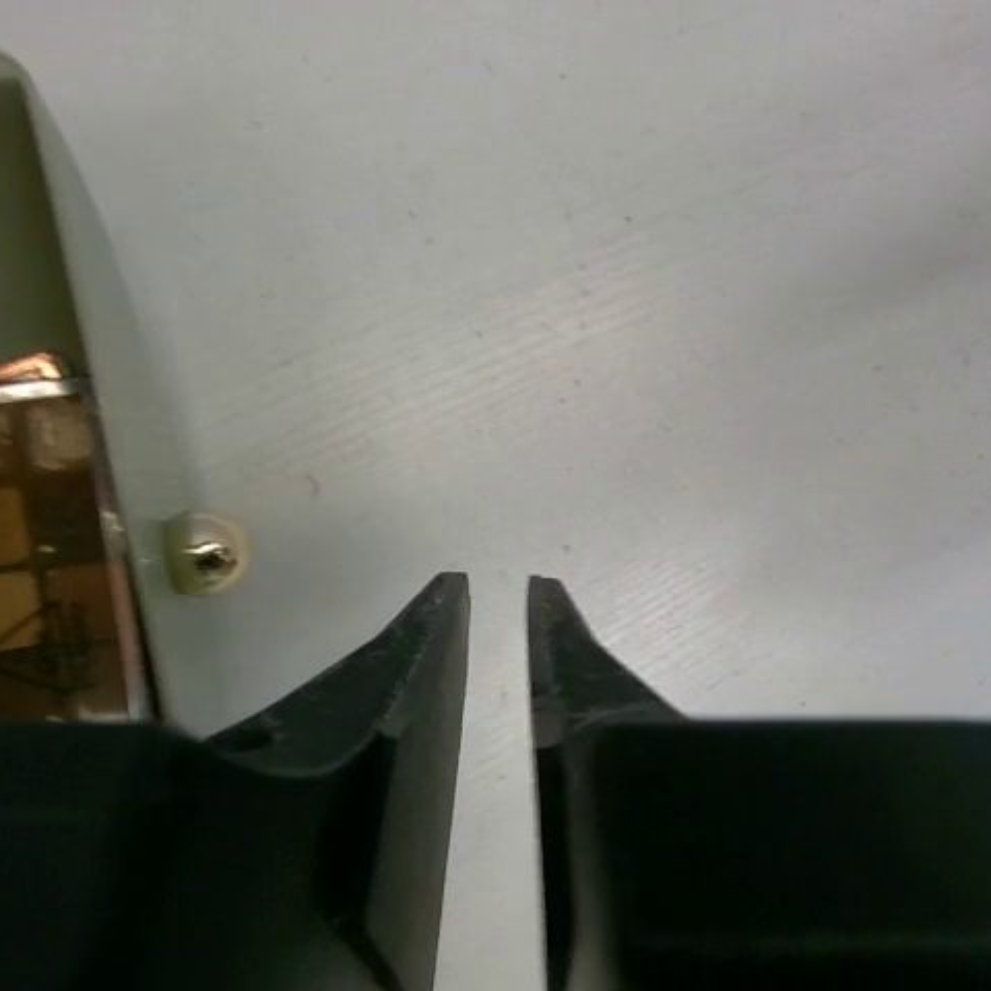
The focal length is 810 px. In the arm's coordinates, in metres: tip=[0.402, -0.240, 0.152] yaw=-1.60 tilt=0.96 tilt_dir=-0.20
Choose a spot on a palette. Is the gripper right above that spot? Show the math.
Palette: at (5, 579)
Going straight down, the gripper lands at: (422, 574)
Offset right in the image ≈ -0.107 m
Offset up in the image ≈ 0.001 m
Image right, in the arm's axes = (cos(yaw), sin(yaw)) = (cos(-1.60), sin(-1.60)) = (-0.029, -1.000)
Image up, in the arm's axes = (-sin(yaw), cos(yaw)) = (1.000, -0.029)
Move = offset right × image right + offset up × image up = -0.107 × (-0.029, -1.000) + 0.001 × (1.000, -0.029) = (0.004, 0.107) m
Target = tip + move = (0.402, -0.240) + (0.004, 0.107) = (0.406, -0.133) m
Distance to move = √(0.004² + 0.107²) = 0.107 m
Lined up (within 0.02 m)? 0.107 ≥ 0.02, so no
